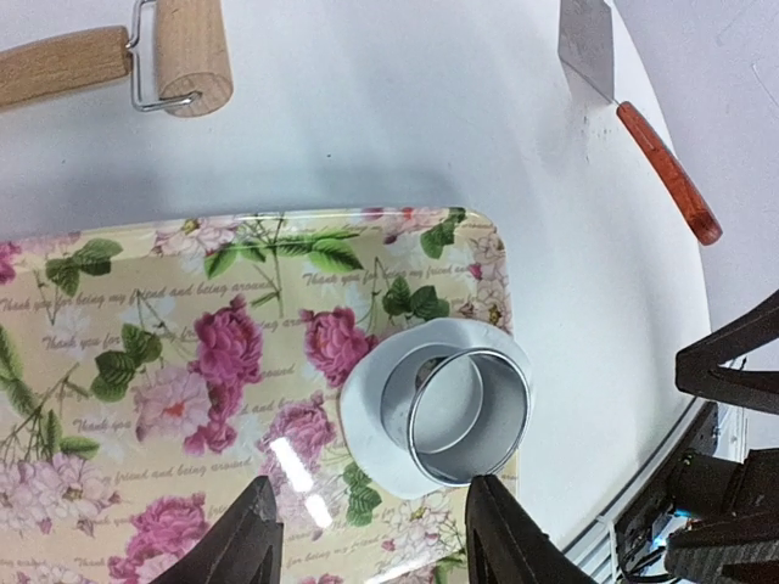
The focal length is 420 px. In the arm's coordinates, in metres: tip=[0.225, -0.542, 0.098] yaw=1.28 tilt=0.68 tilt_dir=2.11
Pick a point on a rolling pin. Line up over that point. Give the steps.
Rolling pin: pixel (50, 67)
Where the gripper would land: (284, 411)
Gap right in the image ~ -0.108 m
Gap up in the image ~ 0.139 m
Image right, in the arm's axes = (cos(yaw), sin(yaw)) = (cos(1.28), sin(1.28)) = (0.287, 0.958)
Image up, in the arm's axes = (-sin(yaw), cos(yaw)) = (-0.958, 0.287)
Move = gap right * image right + gap up * image up = -0.108 * (0.287, 0.958) + 0.139 * (-0.958, 0.287) = (-0.164, -0.064) m
Goal = tip + move = (0.225, -0.542) + (-0.164, -0.064) = (0.061, -0.606) m
Distance to move = sqrt((-0.164)**2 + (-0.064)**2) = 0.176 m
Lined up before the move (within 0.02 m)? 0.176 >= 0.02, so no
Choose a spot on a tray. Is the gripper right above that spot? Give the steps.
Tray: pixel (179, 355)
Where the gripper would land: (284, 411)
Gap right in the image ~ -0.044 m
Gap up in the image ~ 0.025 m
Image right, in the arm's axes = (cos(yaw), sin(yaw)) = (cos(1.28), sin(1.28)) = (0.287, 0.958)
Image up, in the arm's axes = (-sin(yaw), cos(yaw)) = (-0.958, 0.287)
Move = gap right * image right + gap up * image up = -0.044 * (0.287, 0.958) + 0.025 * (-0.958, 0.287) = (-0.037, -0.035) m
Goal = tip + move = (0.225, -0.542) + (-0.037, -0.035) = (0.188, -0.577) m
Distance to move = sqrt((-0.037)**2 + (-0.035)**2) = 0.051 m
Lined up (within 0.02 m)? 0.051 >= 0.02, so no
